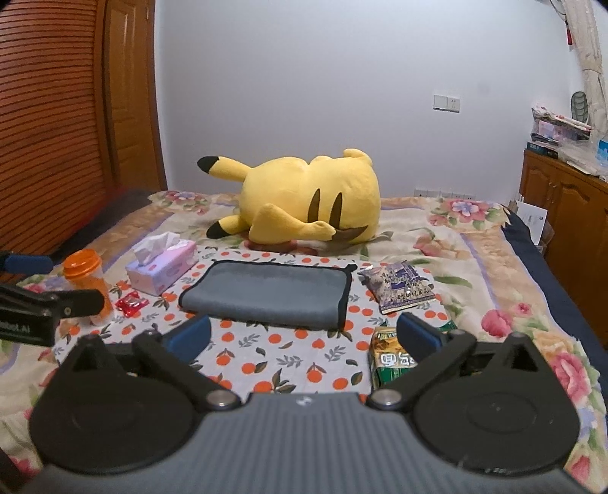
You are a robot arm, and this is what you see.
point x=506, y=231 vs point x=428, y=69 farther: Point x=428, y=69
point x=78, y=222 depth estimate: 0.754 m
point x=491, y=59 or point x=138, y=310 farther away: Point x=491, y=59
